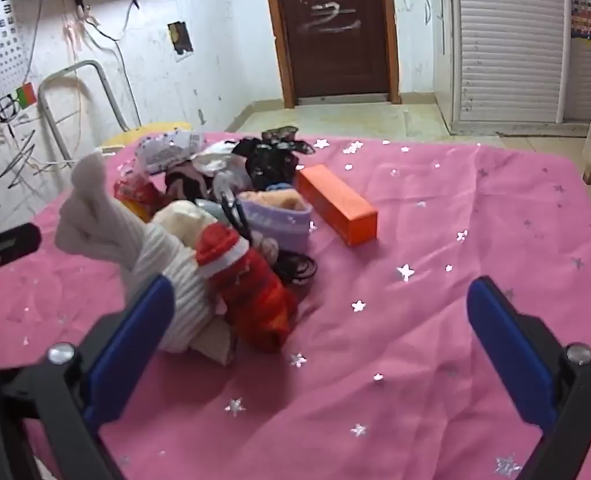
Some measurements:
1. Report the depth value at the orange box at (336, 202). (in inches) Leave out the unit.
10.2
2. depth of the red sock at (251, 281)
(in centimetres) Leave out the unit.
17.6
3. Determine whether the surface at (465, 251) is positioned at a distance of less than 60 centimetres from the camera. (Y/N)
Y.
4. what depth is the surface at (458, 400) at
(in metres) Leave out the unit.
0.150
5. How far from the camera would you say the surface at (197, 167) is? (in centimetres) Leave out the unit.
30.4
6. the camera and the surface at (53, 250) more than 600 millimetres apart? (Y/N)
N.
